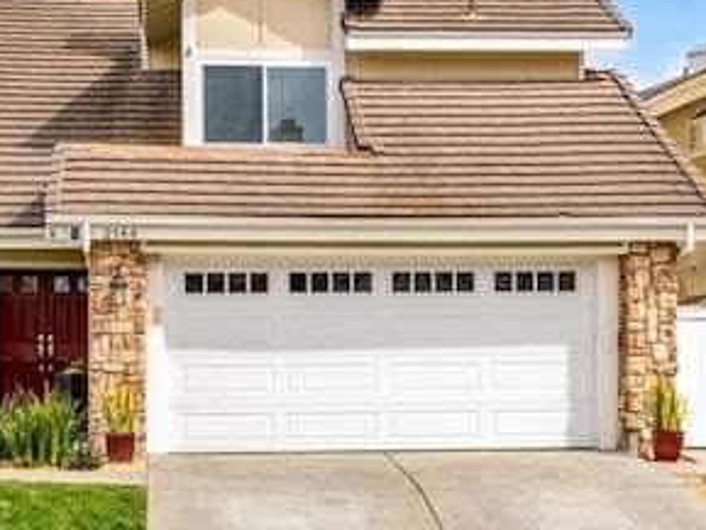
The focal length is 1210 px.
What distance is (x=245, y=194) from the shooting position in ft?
45.9

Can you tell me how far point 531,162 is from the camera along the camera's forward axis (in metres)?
15.1

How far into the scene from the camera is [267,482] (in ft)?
40.9

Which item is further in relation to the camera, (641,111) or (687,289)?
(687,289)

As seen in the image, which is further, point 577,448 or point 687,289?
point 687,289

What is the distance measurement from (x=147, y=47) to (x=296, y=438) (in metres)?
7.39

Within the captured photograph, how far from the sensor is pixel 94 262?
13.4 m

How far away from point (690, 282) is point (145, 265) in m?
11.2

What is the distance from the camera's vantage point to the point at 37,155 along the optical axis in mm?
16318

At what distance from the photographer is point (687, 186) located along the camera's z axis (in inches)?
576

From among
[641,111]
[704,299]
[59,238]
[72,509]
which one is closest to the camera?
[72,509]

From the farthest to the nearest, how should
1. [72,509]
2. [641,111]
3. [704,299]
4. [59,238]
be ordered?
1. [704,299]
2. [641,111]
3. [59,238]
4. [72,509]

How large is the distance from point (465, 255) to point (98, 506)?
5.50 metres

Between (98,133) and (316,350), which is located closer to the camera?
(316,350)

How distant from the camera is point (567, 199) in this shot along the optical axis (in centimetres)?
1435

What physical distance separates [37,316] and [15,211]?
1586mm

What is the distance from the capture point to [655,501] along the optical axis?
1221 cm

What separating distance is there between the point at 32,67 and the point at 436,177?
7.68 m

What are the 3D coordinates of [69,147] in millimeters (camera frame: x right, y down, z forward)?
(-3403, -1413, 14328)

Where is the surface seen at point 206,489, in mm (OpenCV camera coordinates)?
(-1462, 2243, 12057)

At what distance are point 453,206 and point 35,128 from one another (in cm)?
650

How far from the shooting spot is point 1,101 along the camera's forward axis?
1784cm

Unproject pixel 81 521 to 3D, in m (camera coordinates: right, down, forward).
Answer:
(-2.38, 2.26, 10.53)
